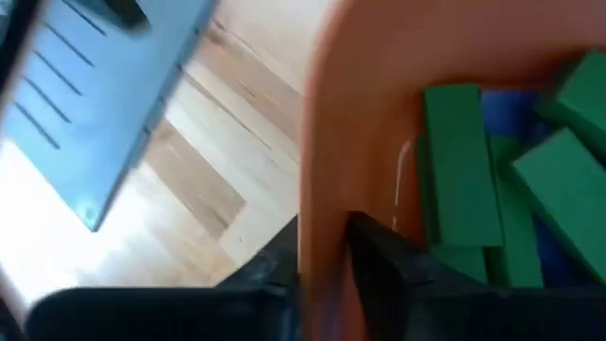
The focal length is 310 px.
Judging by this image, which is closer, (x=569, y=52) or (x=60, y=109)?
(x=569, y=52)

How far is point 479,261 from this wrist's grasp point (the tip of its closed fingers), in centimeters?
6.4

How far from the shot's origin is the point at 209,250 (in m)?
0.249

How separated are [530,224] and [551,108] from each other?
0.154ft

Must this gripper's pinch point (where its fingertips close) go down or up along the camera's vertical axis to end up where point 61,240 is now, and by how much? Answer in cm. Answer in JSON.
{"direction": "down", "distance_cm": 5.3}

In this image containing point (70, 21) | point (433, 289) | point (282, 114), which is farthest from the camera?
point (70, 21)

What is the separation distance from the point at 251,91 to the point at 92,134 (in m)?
0.189

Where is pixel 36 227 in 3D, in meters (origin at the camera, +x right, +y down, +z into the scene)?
(-0.306, 0.062, 0.345)

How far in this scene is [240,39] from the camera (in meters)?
0.236

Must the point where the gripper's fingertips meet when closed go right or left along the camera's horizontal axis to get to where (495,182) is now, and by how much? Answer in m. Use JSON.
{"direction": "right", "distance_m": 0.070}

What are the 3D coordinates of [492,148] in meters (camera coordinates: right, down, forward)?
(0.082, -0.011, 0.133)

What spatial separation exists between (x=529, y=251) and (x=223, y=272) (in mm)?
203

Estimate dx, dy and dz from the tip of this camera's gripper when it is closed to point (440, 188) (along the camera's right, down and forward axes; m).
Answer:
(0.047, -0.013, 0.020)

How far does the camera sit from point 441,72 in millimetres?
135

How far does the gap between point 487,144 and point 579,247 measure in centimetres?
5.0

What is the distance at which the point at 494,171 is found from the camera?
0.129 metres

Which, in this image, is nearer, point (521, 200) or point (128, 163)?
point (521, 200)

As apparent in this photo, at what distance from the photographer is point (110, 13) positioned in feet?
0.328

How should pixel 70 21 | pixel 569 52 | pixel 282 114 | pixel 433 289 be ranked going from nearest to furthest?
1. pixel 433 289
2. pixel 569 52
3. pixel 282 114
4. pixel 70 21

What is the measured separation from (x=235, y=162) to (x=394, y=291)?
19.1cm

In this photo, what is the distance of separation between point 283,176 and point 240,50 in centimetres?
10.4

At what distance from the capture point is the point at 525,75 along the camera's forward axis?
0.450ft

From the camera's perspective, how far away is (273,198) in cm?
22.7

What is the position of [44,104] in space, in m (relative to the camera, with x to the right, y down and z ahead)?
(-0.291, -0.077, 0.337)

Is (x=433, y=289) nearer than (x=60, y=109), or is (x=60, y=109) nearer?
(x=433, y=289)

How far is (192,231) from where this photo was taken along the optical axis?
0.256m

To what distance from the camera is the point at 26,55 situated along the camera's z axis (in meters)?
0.349
